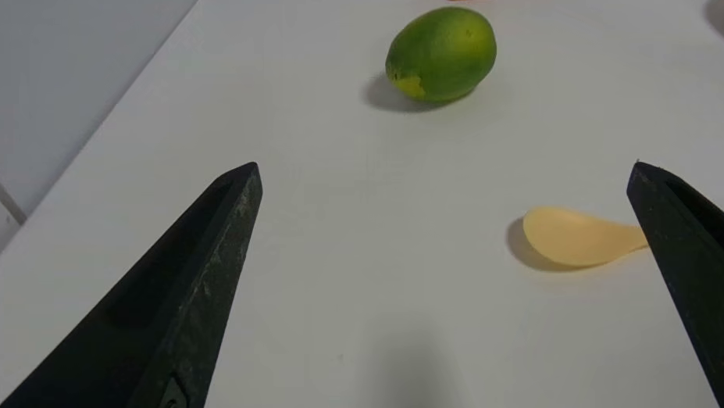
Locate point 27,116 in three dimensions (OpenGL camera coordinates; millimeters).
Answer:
(-211, 56, -331)

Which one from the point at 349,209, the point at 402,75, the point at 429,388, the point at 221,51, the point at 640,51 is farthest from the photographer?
the point at 221,51

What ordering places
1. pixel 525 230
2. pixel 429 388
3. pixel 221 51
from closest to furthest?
pixel 429 388
pixel 525 230
pixel 221 51

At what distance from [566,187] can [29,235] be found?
0.320 metres

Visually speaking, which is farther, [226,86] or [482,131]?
[226,86]

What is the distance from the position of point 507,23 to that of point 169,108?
307mm

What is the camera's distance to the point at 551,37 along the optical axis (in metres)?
0.428

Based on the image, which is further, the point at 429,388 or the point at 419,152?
the point at 419,152

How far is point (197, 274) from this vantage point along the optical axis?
86 millimetres

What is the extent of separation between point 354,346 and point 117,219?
0.570ft

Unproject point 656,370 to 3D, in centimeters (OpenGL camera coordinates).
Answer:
(12.7, -7.2, -21.0)

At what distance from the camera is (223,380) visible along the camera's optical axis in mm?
231

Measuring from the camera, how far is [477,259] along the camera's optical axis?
0.864ft

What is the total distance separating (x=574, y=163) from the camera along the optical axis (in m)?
0.310

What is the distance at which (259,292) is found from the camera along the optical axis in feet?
0.864

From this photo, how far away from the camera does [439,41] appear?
324 mm

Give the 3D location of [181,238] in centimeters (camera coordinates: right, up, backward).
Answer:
(-3.3, -0.6, -9.5)

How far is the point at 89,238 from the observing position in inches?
11.99

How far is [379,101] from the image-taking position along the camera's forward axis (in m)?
0.381

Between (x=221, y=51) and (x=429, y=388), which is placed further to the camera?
(x=221, y=51)

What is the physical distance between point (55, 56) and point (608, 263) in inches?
14.73

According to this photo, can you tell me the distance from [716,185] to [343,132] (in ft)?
0.785

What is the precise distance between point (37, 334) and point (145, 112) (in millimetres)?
192
